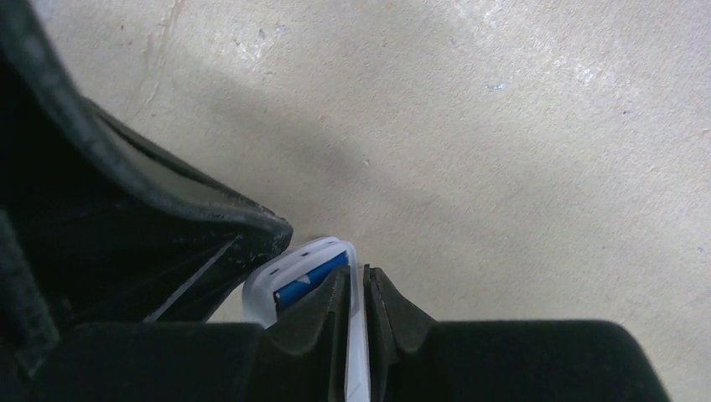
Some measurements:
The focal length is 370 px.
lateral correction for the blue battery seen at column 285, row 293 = left
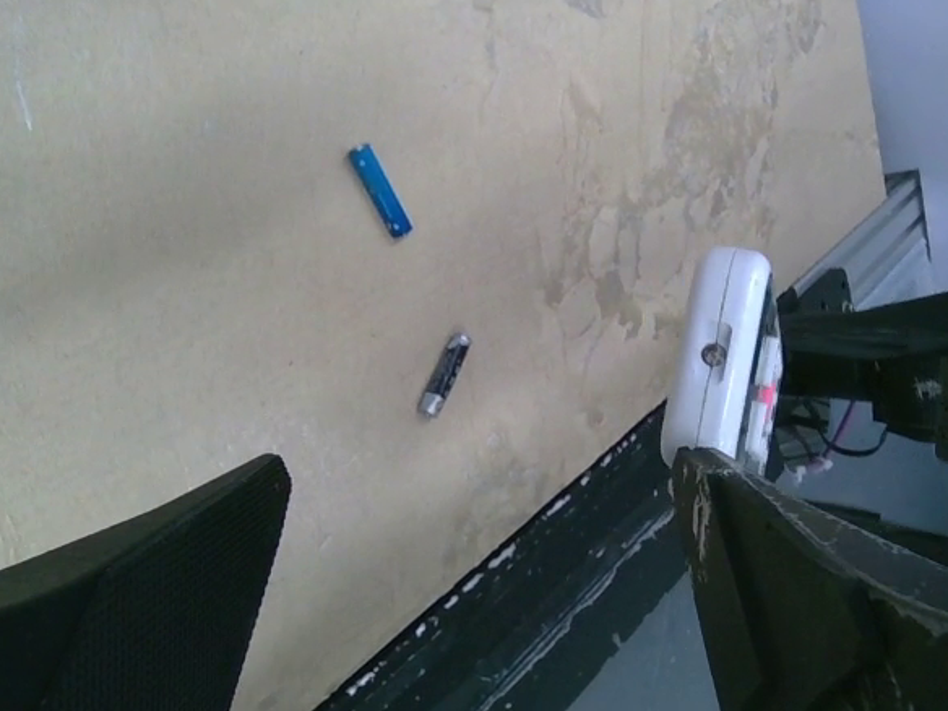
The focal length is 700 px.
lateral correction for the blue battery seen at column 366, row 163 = left
